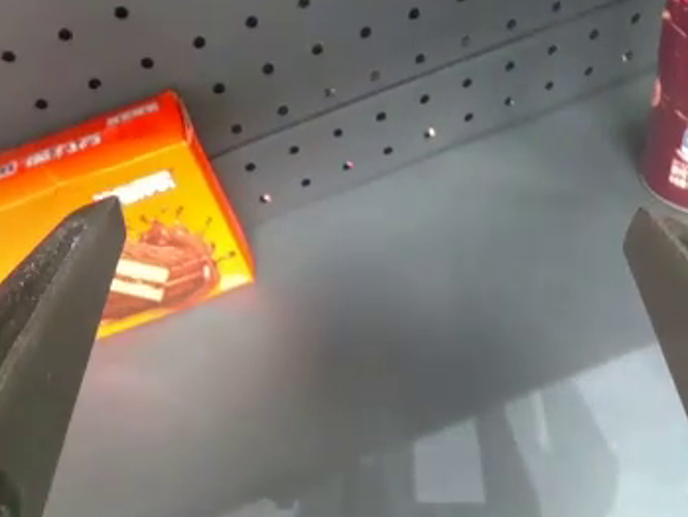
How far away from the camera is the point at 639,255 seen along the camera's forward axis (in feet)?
0.41

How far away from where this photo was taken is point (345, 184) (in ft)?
1.20

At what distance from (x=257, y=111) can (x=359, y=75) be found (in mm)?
53

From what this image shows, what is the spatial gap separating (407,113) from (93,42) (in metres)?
0.16

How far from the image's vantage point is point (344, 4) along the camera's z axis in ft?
0.95

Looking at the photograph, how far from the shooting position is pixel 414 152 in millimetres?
364

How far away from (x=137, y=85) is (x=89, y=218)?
18.7 cm

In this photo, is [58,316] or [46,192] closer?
[58,316]

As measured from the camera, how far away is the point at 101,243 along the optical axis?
11.4 cm

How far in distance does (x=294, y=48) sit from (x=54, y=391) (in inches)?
9.20

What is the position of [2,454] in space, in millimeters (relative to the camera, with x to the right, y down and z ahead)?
(-42, 24, 79)

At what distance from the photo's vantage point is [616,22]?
0.35 meters

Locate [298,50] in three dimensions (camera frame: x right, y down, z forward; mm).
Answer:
(-20, -95, 299)

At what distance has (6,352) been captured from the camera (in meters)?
0.09

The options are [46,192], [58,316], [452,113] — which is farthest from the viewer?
[452,113]

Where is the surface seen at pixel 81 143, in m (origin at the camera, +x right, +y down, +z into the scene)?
(-0.111, -0.049, 0.273)

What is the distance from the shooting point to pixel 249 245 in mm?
347

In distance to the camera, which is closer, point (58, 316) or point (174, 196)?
point (58, 316)

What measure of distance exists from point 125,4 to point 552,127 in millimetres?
232

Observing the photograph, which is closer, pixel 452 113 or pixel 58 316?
pixel 58 316

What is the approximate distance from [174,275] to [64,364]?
0.711 feet

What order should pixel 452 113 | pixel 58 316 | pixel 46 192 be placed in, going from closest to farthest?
pixel 58 316 → pixel 46 192 → pixel 452 113

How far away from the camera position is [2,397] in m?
0.08
